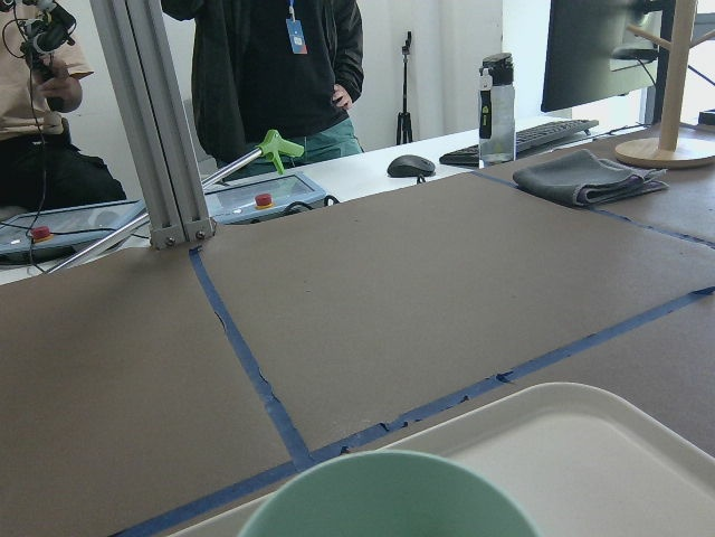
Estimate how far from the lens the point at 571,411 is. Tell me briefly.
The camera is separated from the point at 571,411 by 27.8 cm.
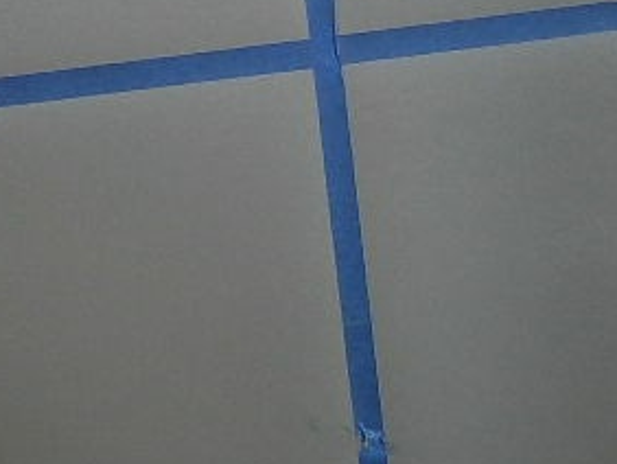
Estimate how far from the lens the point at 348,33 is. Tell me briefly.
The camera is separated from the point at 348,33 by 34.3 cm.
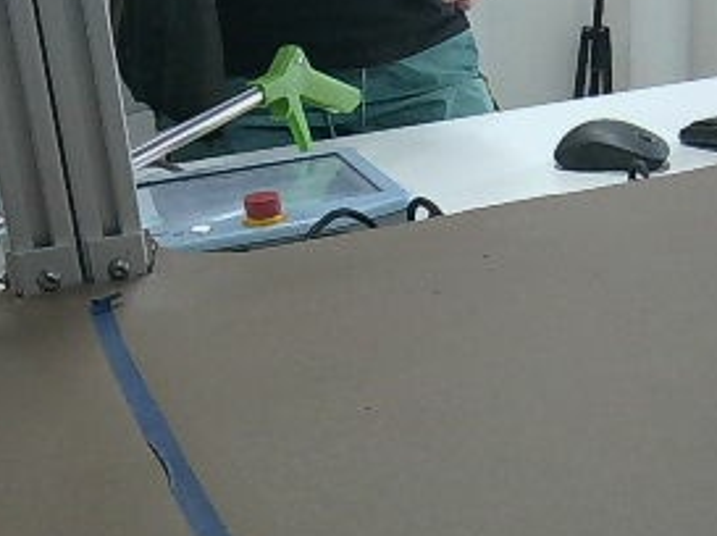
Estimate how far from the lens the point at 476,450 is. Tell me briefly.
The camera is separated from the point at 476,450 by 41.0 cm.
